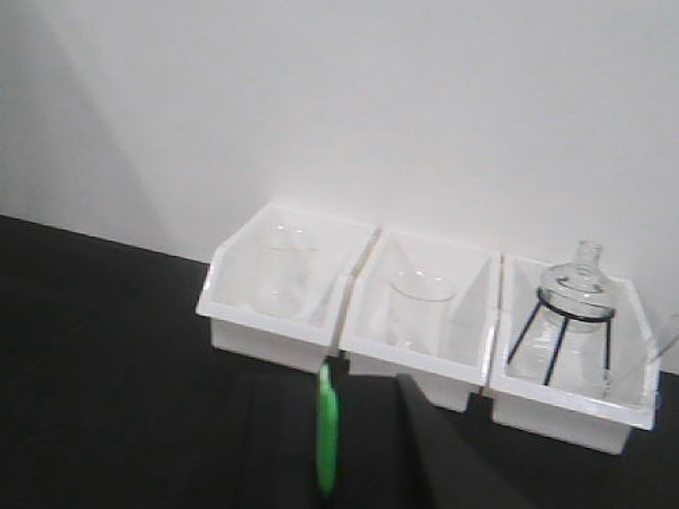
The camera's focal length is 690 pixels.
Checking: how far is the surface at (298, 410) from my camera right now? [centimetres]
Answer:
The depth is 10.6 cm.
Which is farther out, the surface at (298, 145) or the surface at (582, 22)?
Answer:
The more distant is the surface at (298, 145).
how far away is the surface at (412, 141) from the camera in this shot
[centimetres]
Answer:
I'd say 86.9 cm.
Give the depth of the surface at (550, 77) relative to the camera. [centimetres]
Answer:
It's roughly 80.4 cm from the lens.
